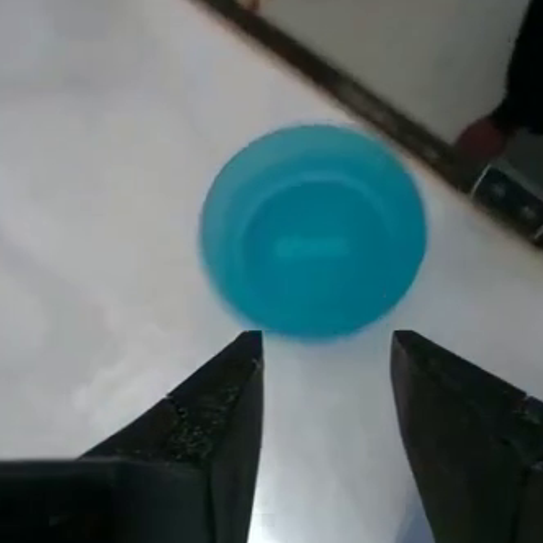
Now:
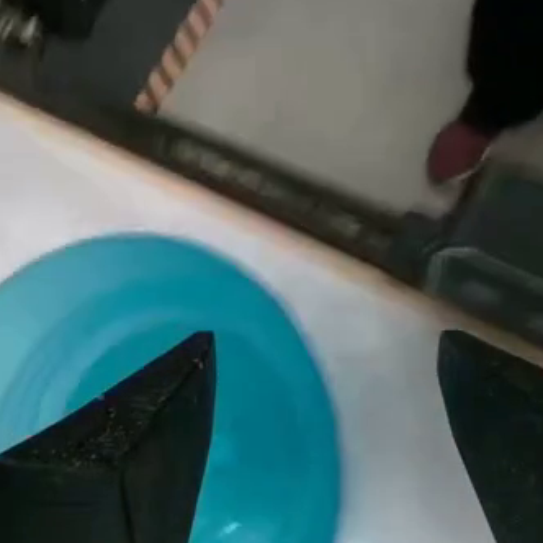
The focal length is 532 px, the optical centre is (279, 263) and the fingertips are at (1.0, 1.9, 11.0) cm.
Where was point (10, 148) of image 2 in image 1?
[228, 58]
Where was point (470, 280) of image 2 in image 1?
[497, 181]
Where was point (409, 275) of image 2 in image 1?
[463, 186]
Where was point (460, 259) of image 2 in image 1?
[496, 168]
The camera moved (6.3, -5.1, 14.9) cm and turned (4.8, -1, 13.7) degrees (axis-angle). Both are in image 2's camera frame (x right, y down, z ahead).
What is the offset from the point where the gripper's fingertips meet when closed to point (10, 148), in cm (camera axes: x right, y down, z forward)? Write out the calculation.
In image 1: (228, 58)
Lens distortion: small
Corrected for the turn = (228, 58) rotated by (-4.8, 1, -13.7) degrees = (198, 124)
Parallax in x = 198 − 10 = 188 px
Pixels from centre = 198 − 279 = -81 px
Depth = (focal length × move right − pixels from centre × move ahead) / parallax = (532 × 6.3 − (-81) × 14.9) / 188 = (3351.6 − (-1206.9)) / 188 = 4558.5 / 188 = 24.2 cm
Right of the camera = (x − centre x) × depth / focal length = (10 − 279) × 24.2 / 532 = -12.2 cm
Down from the camera = (y − centre y) × depth / focal length = (148 − 263) × 24.2 / 532 = -5.2 cm
From the fingertips = (right, down, depth) − fingertips = (-12.2, -5.2, 24.2) − (1.0, 1.9, 11.0) = (-13.2, -7.1, 13.2) cm
Would closing now pinch that exact spot? no
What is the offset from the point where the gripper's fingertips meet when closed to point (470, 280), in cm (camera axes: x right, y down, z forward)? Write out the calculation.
In image 1: (497, 181)
Lens distortion: small
Corrected for the turn = (497, 181) rotated by (-4.8, 1, -13.7) degrees = (485, 175)
Parallax in y = 175 − 280 = -105 px
Pixels from centre = 175 − 263 = -88 px
Depth = (focal length × move down − pixels from centre × move ahead) / parallax = (532 × (-5.1) − (-88) × 14.9) / (-105) = (-2713.2 − (-1311.2)) / (-105) = -1402 / (-105) = 13.4 cm
Right of the camera = (x − centre x) × depth / focal length = (470 − 279) × 13.4 / 532 = 4.8 cm
Down from the camera = (y − centre y) × depth / focal length = (280 − 263) × 13.4 / 532 = 0.4 cm
From the fingertips = (right, down, depth) − fingertips = (4.8, 0.4, 13.4) − (1.0, 1.9, 11.0) = (3.8, -1.5, 2.4) cm
Would closing now pinch that exact spot? no
